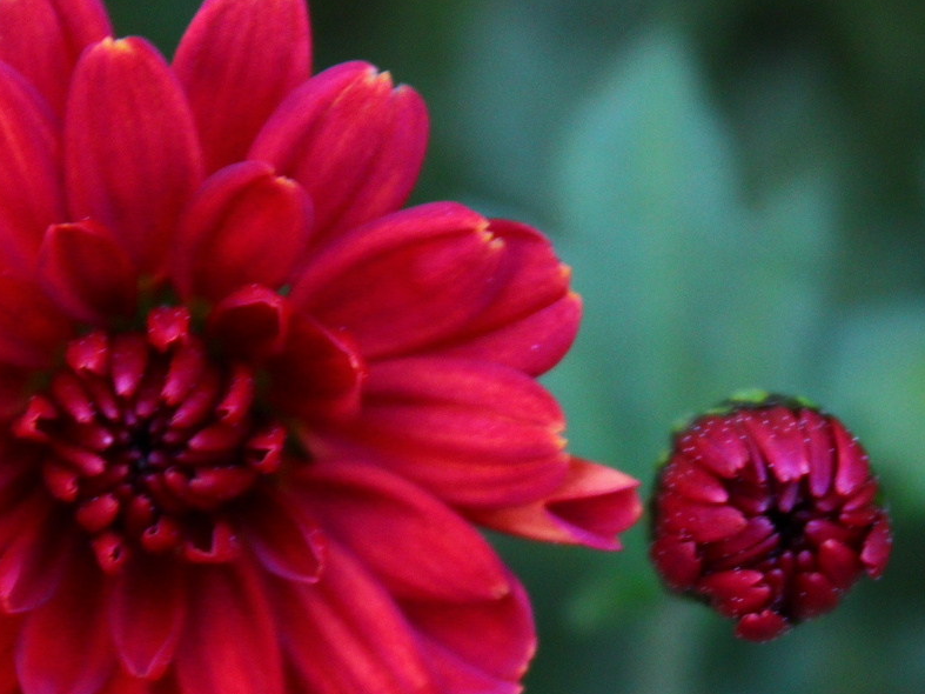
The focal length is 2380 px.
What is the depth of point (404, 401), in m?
0.133
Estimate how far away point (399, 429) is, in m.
0.133
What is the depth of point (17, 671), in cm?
13.2
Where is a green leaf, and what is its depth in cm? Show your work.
Location: (678, 262)
Endpoints: (663, 453), (667, 34)
Apparent size = √((667 - 663)² + (453 - 34)²) = 419 px
Actual size ≈ 3.3 cm
Distance = focal length · actual size / apparent size = 2380 · 3.3 / 419 = 18.7 cm
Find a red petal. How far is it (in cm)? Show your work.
Location: (461, 432)
Endpoints: (314, 432), (565, 454)
Apparent size = √((565 - 314)² + (454 - 432)²) = 252 px
Actual size ≈ 1.4 cm
Distance = focal length · actual size / apparent size = 2380 · 1.4 / 252 = 13.2 cm
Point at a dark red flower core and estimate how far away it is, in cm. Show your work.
Location: (153, 441)
Endpoints: (67, 349), (236, 549)
Apparent size = √((236 - 67)² + (549 - 349)²) = 262 px
Actual size ≈ 1.5 cm
Distance = focal length · actual size / apparent size = 2380 · 1.5 / 262 = 13.6 cm
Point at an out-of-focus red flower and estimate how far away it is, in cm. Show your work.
Location: (768, 514)
Endpoints: (654, 493), (890, 539)
Apparent size = √((890 - 654)² + (539 - 493)²) = 240 px
Actual size ≈ 1.4 cm
Distance = focal length · actual size / apparent size = 2380 · 1.4 / 240 = 13.9 cm
